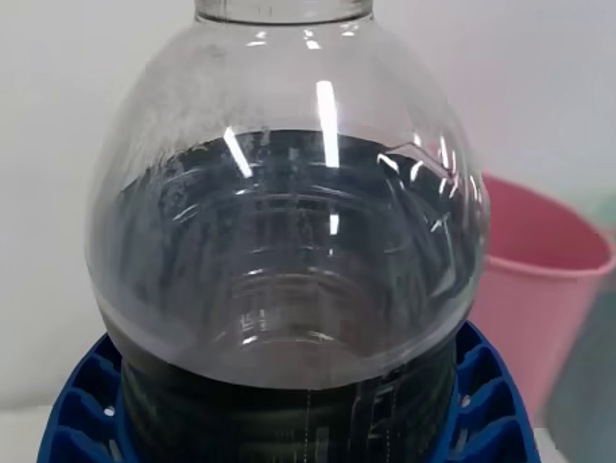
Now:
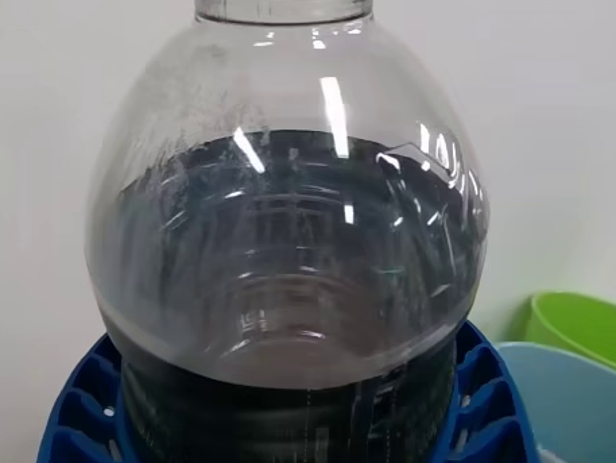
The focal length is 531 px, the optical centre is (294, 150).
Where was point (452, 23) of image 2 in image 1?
out of view
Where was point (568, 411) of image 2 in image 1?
out of view
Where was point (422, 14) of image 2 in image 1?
out of view
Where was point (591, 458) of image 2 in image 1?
out of view
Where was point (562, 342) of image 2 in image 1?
out of view
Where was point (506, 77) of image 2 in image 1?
out of view
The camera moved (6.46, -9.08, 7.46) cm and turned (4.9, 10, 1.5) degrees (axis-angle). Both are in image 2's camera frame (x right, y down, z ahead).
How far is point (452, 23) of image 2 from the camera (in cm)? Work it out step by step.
Match in image 1: out of view, so can't triangulate
Estimated depth: about 40.7 cm
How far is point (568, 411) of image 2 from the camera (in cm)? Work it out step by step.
Match in image 1: out of view, so can't triangulate
Estimated depth: about 44.3 cm
